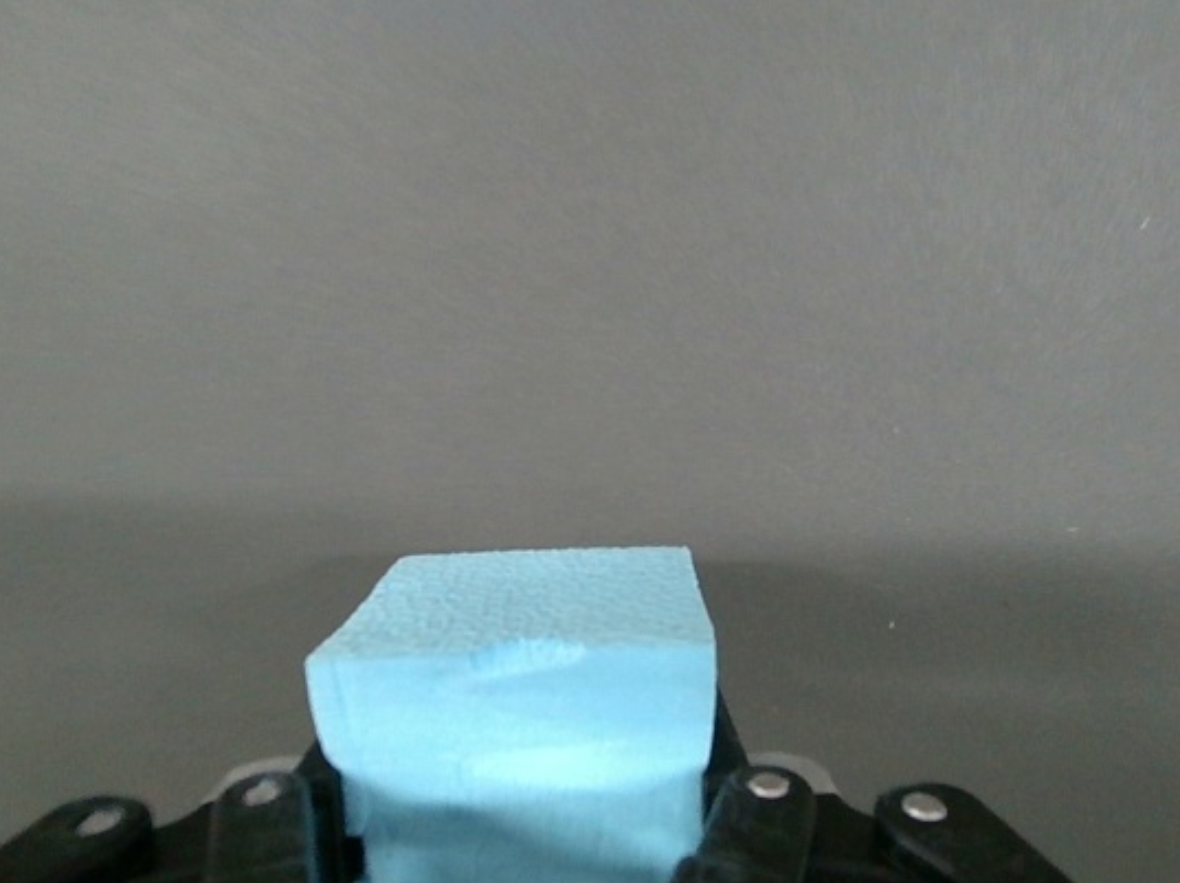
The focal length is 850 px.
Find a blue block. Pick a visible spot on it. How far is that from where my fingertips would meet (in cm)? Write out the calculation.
Where the fingertips would meet: at (540, 748), depth ≈ 16.4 cm
Blue block: at (510, 703), depth ≈ 11.8 cm
Ahead = object depth − fingertip depth = 11.8 − 16.4 = -4.6 cm
Right of the fingertips ≈ -0.1 cm
Down from the fingertips ≈ -2.4 cm
Distance = √(ahead² + right² + down²) = √((-4.6)² + (-0.1)² + (-2.4)²) = 5.2 cm
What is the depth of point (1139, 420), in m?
0.207
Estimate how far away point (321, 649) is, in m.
0.120
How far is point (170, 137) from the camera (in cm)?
20.4
